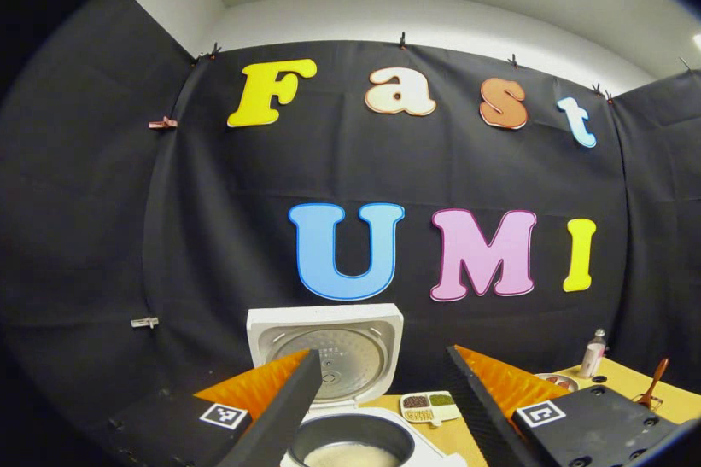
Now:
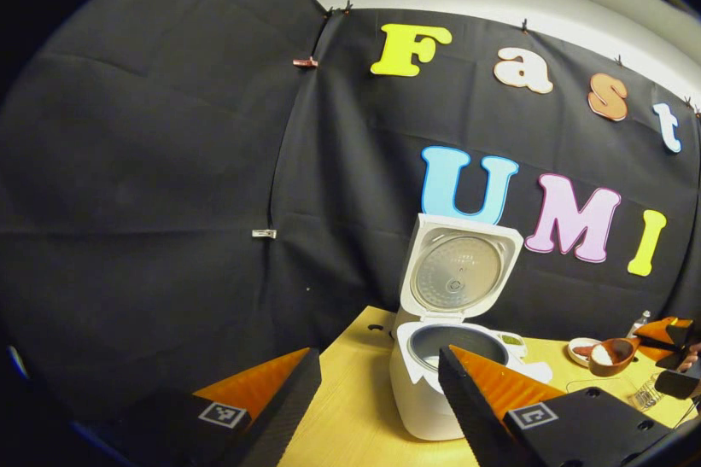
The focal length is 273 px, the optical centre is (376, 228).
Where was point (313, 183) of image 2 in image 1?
[182, 262]
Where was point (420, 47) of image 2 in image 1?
[281, 86]
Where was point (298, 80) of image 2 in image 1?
[156, 146]
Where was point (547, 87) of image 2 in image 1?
[429, 107]
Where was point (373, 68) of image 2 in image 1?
[230, 121]
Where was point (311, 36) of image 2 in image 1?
[172, 91]
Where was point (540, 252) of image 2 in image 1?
[451, 300]
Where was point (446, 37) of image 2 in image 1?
[311, 70]
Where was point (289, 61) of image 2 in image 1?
[145, 125]
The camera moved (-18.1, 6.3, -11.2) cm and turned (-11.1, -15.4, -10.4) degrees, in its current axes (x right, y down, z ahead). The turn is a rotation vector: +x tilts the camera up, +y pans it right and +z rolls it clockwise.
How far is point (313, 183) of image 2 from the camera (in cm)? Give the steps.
In image 1: (182, 262)
Lens distortion: too large to triangulate
Estimated depth ≈ 96.6 cm
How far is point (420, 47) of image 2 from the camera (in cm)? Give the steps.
In image 1: (281, 86)
Lens distortion: too large to triangulate
Estimated depth ≈ 84.3 cm
